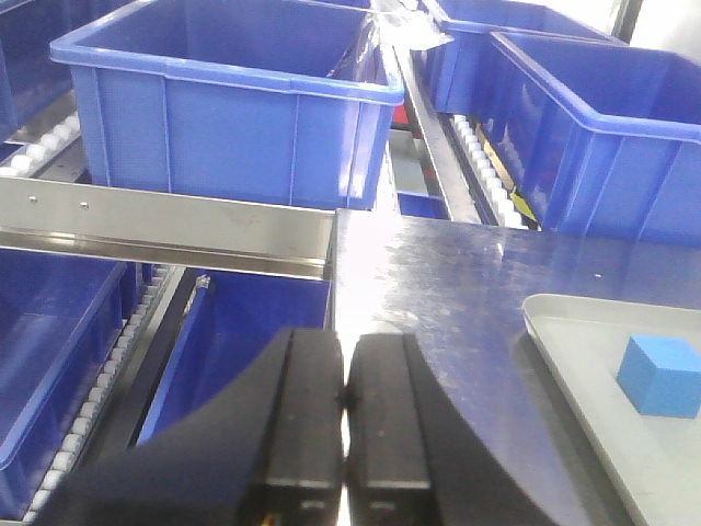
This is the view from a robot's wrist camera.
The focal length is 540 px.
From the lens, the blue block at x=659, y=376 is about 0.326m away.
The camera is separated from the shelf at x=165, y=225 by 0.630m.
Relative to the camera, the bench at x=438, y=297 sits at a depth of 0.455m.
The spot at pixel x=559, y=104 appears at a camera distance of 0.618m.
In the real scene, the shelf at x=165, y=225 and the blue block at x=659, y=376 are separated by 0.504m, point to point.
